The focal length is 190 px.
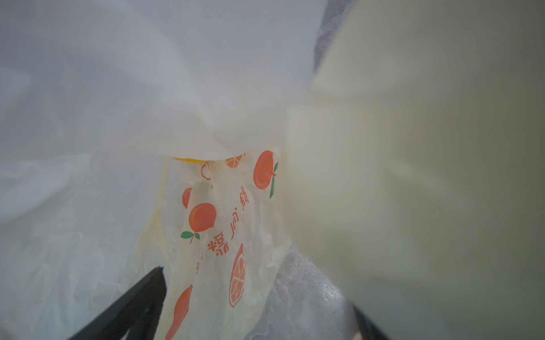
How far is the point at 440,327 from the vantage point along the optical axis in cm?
15.1

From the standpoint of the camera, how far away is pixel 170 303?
0.277 meters

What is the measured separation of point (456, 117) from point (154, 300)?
0.718 feet

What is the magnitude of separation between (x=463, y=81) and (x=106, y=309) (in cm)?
23.9

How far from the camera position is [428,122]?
0.492 feet

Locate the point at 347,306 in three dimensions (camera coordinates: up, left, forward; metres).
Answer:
(-0.131, -0.090, 0.196)

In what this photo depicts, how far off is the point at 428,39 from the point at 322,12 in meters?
0.101

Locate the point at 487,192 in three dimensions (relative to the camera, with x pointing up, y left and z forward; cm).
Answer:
(-1.5, -16.0, 13.5)

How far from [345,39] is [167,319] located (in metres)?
0.395

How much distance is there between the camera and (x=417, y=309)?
0.517 ft

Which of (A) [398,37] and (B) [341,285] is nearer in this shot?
(A) [398,37]

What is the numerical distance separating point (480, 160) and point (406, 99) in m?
0.064

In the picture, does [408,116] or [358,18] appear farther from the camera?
[358,18]

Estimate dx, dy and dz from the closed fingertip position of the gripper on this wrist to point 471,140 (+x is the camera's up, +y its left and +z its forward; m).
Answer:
(0.070, -0.151, 0.041)

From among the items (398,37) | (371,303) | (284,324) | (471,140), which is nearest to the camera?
(371,303)

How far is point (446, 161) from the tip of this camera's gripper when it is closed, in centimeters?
15.9

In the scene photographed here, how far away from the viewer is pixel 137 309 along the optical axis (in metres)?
0.073

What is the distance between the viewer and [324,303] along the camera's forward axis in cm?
21.0

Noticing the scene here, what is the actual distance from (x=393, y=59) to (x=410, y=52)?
11 millimetres

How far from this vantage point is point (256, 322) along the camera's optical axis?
270mm

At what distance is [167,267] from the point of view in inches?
13.06

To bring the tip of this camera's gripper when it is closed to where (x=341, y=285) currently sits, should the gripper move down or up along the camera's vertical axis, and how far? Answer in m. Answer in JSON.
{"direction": "down", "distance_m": 0.062}

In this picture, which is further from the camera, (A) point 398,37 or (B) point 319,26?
(B) point 319,26

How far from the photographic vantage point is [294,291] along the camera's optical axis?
9.20 inches

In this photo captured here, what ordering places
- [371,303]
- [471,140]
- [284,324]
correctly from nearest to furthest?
[371,303] → [471,140] → [284,324]

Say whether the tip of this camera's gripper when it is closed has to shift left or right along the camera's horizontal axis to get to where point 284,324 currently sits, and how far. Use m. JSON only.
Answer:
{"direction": "right", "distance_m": 0.031}

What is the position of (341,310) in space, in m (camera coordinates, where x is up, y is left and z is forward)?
(-0.137, -0.085, 0.199)
